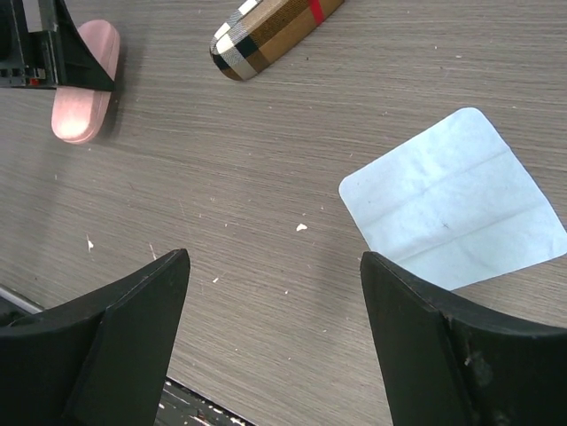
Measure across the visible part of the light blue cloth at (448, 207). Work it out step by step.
Real size ≈ 12.9 cm
Endpoints: (409, 141), (490, 277)
Size in the image = √((490 - 409)² + (277 - 141)²) = 158 px
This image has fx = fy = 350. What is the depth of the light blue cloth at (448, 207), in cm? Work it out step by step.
Depth = focal length × real size / size in the image = 350 × 12.9 / 158 = 28.6 cm
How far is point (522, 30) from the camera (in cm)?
28.4
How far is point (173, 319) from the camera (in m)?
0.131
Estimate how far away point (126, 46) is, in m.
0.460
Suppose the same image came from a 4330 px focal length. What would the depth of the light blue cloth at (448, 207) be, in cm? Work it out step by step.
Depth = focal length × real size / size in the image = 4330 × 12.9 / 158 = 353.5 cm
